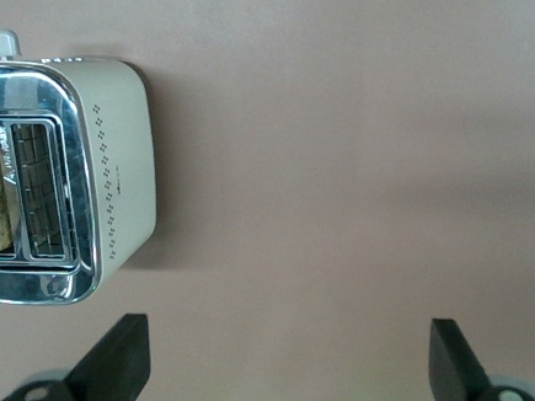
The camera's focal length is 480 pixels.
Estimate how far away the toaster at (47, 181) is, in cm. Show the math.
Actual size ≈ 24.8 cm
Opposite edges: (32, 60), (63, 303)
Size in pixels = √((63 − 32)² + (303 − 60)²) = 245 px
Depth = focal length × actual size / size in pixels = 480 × 24.8 / 245 = 48.6 cm
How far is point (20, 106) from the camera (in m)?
0.444
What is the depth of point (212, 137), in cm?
62.5
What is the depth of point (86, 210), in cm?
47.1
